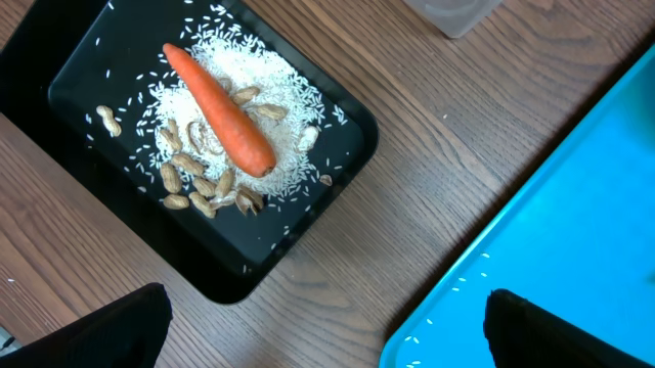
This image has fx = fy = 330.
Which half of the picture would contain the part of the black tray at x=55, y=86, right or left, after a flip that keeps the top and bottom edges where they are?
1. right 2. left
1
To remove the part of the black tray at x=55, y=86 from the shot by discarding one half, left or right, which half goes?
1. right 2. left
2
